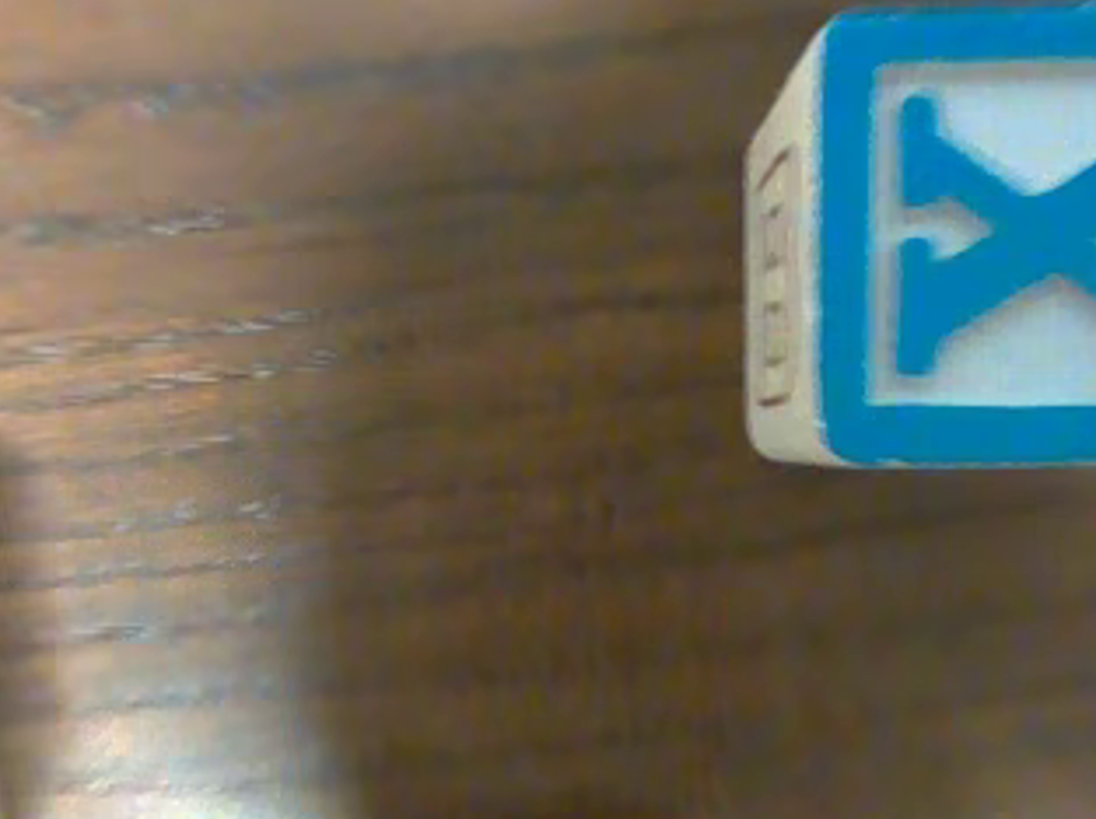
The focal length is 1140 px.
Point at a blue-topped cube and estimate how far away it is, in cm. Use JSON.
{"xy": [1020, 159], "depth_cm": 7.5}
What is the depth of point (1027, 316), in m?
0.075
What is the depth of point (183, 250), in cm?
10.9
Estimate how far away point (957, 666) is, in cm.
10.7
